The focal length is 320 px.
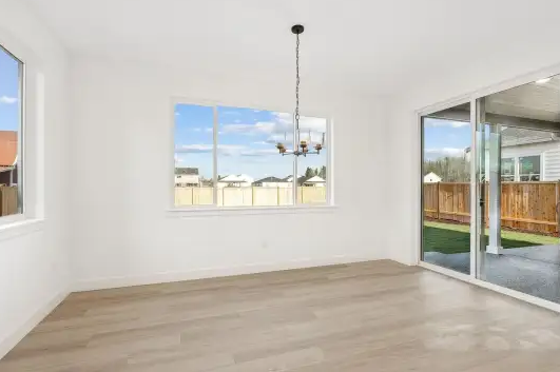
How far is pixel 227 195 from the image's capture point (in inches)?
176

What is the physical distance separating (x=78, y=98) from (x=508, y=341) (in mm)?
4798

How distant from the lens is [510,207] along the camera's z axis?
4020 mm

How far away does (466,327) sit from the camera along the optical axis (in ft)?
9.10

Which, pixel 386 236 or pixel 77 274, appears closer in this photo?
pixel 77 274

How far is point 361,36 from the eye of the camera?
10.9ft

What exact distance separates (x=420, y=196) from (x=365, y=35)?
2.63m

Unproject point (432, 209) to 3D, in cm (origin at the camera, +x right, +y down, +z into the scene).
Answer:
(223, 34, 478)

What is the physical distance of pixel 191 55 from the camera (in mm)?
3720

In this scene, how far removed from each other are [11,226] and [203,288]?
2.03 meters

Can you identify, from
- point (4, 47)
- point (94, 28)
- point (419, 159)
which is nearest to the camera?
point (4, 47)

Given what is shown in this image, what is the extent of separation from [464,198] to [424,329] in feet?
7.20

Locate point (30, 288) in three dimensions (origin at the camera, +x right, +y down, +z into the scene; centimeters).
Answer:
(-213, 87, 271)

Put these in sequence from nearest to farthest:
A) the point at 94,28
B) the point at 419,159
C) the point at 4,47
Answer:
the point at 4,47, the point at 94,28, the point at 419,159

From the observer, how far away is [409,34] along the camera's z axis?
3.28 meters

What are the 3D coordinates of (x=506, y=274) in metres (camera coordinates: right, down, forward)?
(2.87, 1.13, 4.13)

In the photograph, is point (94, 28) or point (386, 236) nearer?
point (94, 28)

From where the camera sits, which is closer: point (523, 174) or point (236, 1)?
point (236, 1)

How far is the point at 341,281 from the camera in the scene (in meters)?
4.11

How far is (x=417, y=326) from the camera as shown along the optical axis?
2.79 meters

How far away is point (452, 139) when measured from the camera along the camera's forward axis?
4424 millimetres

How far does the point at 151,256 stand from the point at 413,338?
3.04 m

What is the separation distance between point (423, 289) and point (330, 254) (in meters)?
1.47
